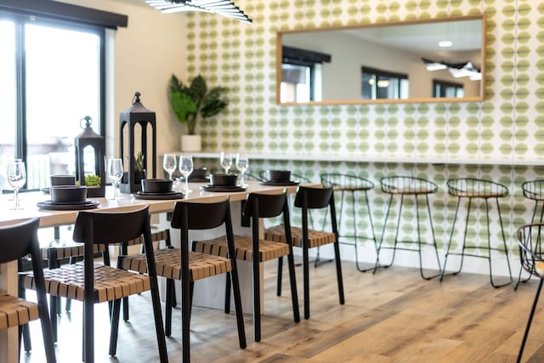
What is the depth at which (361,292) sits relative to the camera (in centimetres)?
504

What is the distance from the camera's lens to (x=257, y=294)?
383cm

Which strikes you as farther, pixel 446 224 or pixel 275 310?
pixel 446 224

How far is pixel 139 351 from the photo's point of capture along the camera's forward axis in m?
3.57

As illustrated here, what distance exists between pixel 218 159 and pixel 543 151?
10.1ft

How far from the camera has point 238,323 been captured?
144 inches

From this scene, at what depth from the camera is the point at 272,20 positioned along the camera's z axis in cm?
681

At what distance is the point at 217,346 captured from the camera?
12.1ft

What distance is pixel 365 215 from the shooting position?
6.41m

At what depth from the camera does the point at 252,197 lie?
12.7 ft

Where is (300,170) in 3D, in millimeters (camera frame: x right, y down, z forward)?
(273, -106, 6699)

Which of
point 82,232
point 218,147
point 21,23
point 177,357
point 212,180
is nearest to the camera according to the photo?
point 82,232

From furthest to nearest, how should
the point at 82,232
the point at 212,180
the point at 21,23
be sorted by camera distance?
the point at 21,23
the point at 212,180
the point at 82,232

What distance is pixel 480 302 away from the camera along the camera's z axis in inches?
189

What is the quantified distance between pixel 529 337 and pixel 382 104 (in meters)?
2.88

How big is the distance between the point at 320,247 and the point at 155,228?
5.11 ft

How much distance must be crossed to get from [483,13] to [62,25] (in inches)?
140

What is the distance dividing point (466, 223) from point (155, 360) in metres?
3.37

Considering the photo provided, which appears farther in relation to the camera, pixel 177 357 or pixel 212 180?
pixel 212 180

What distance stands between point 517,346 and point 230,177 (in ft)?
6.15

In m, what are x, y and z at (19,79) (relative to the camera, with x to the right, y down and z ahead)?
(-2.04, -0.83, 5.66)

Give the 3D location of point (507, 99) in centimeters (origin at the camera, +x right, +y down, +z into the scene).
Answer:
(195, -67, 577)
